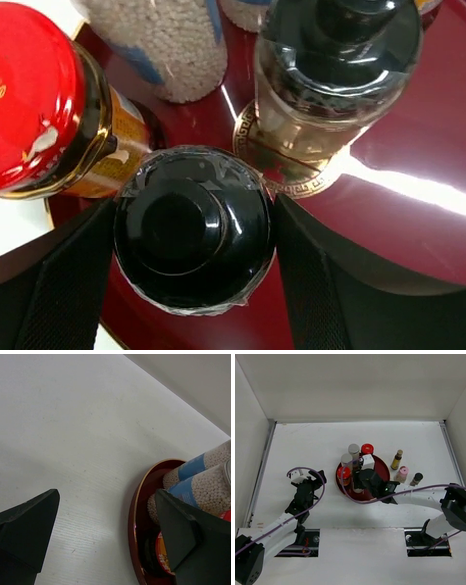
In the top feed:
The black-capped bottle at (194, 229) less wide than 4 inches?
yes
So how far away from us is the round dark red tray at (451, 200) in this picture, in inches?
about 9.0 inches
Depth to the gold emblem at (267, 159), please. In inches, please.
about 9.7 inches
